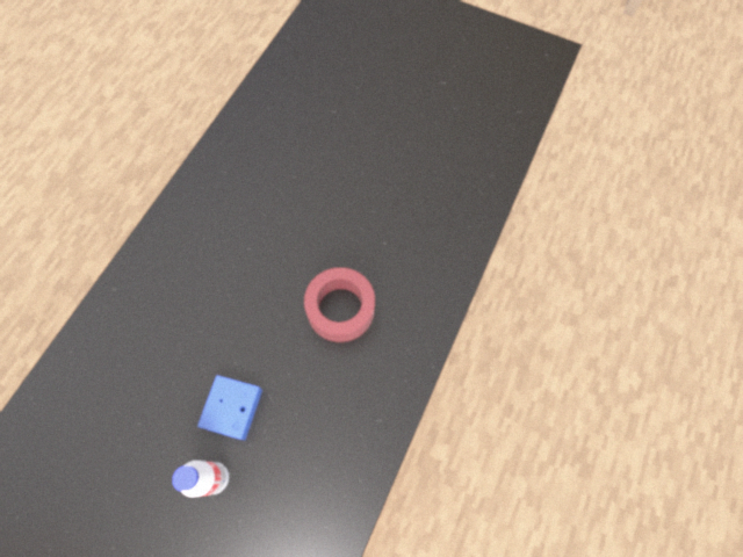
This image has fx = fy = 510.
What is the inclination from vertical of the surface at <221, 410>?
About 90°
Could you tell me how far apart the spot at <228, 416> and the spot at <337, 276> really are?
About 28 centimetres
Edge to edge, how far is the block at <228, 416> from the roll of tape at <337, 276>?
About 13 centimetres
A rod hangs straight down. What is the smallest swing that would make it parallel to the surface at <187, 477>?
About 90°
